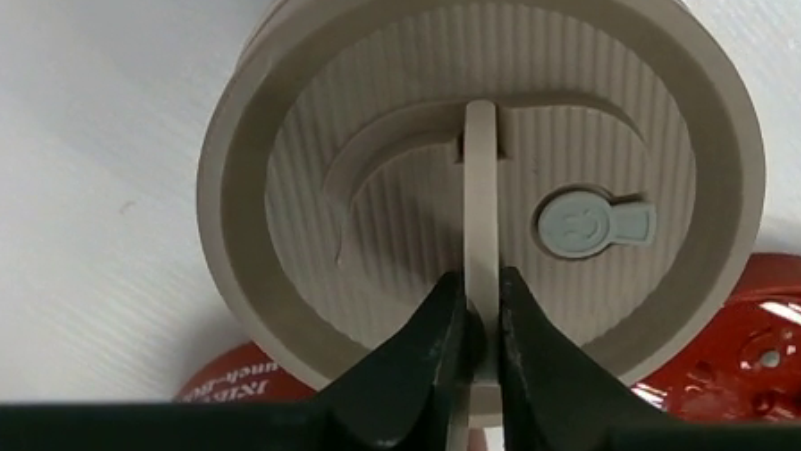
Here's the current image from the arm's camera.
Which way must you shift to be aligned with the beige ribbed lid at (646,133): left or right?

Right

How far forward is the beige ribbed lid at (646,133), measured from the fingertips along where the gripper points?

Around 1.8 centimeters

